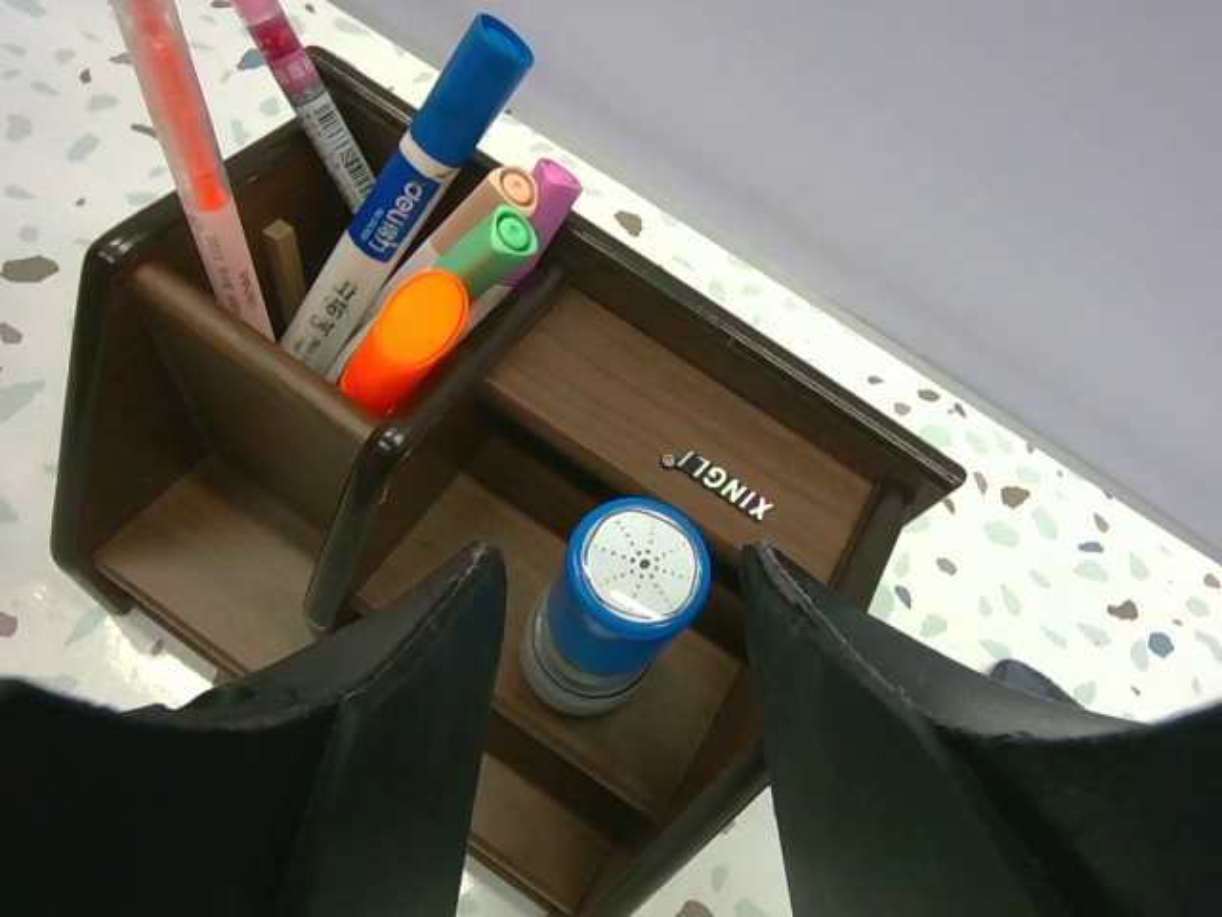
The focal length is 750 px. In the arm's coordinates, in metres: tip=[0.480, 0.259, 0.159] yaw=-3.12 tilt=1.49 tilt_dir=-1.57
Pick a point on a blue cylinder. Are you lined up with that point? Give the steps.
Blue cylinder: pixel (634, 581)
Where the gripper would land if lowered vertically: (619, 560)
Gap right in the picture ≈ 0.000 m
Gap up in the picture ≈ -0.009 m
Picture right, in the arm's axes = (cos(yaw), sin(yaw)) = (cos(-3.12), sin(-3.12)) = (-1.000, -0.022)
Picture up, in the arm's axes = (-sin(yaw), cos(yaw)) = (0.022, -1.000)
Move = gap right × picture right + gap up × picture up = 0.000 × (-1.000, -0.022) + (-0.009) × (0.022, -1.000) = (0.000, 0.009) m
New position = tip + move = (0.480, 0.259) + (0.000, 0.009) = (0.480, 0.268) m
Distance to move = √(0.000² + 0.009²) = 0.009 m
Lined up (within 0.02 m)? 0.009 < 0.02, so yes
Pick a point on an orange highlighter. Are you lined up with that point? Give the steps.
Orange highlighter: pixel (422, 319)
Where the gripper would land if lowered vertically: (619, 560)
Gap right in the picture ≈ -0.046 m
Gap up in the picture ≈ 0.045 m
Picture right, in the arm's axes = (cos(yaw), sin(yaw)) = (cos(-3.12), sin(-3.12)) = (-1.000, -0.022)
Picture up, in the arm's axes = (-sin(yaw), cos(yaw)) = (0.022, -1.000)
Move = gap right × picture right + gap up × picture up = -0.046 × (-1.000, -0.022) + 0.045 × (0.022, -1.000) = (0.047, -0.044) m
New position = tip + move = (0.480, 0.259) + (0.047, -0.044) = (0.527, 0.215) m
Distance to move = √(0.047² + (-0.044)²) = 0.064 m
Lined up (within 0.02 m)? 0.064 ≥ 0.02, so no
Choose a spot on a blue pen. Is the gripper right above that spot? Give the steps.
Blue pen: pixel (489, 62)
Where the gripper would land if lowered vertically: (619, 560)
Gap right in the picture ≈ -0.041 m
Gap up in the picture ≈ 0.095 m
Picture right, in the arm's axes = (cos(yaw), sin(yaw)) = (cos(-3.12), sin(-3.12)) = (-1.000, -0.022)
Picture up, in the arm's axes = (-sin(yaw), cos(yaw)) = (0.022, -1.000)
Move = gap right × picture right + gap up × picture up = -0.041 × (-1.000, -0.022) + 0.095 × (0.022, -1.000) = (0.043, -0.094) m
New position = tip + move = (0.480, 0.259) + (0.043, -0.094) = (0.523, 0.165) m
Distance to move = √(0.043² + (-0.094)²) = 0.103 m
Lined up (within 0.02 m)? 0.103 ≥ 0.02, so no
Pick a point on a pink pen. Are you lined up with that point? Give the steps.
Pink pen: pixel (350, 182)
Where the gripper would land if lowered vertically: (619, 560)
Gap right in the picture ≈ -0.073 m
Gap up in the picture ≈ 0.103 m
Picture right, in the arm's axes = (cos(yaw), sin(yaw)) = (cos(-3.12), sin(-3.12)) = (-1.000, -0.022)
Picture up, in the arm's axes = (-sin(yaw), cos(yaw)) = (0.022, -1.000)
Move = gap right × picture right + gap up × picture up = -0.073 × (-1.000, -0.022) + 0.103 × (0.022, -1.000) = (0.075, -0.101) m
New position = tip + move = (0.480, 0.259) + (0.075, -0.101) = (0.555, 0.158) m
Distance to move = √(0.075² + (-0.101)²) = 0.126 m
Lined up (within 0.02 m)? 0.126 ≥ 0.02, so no
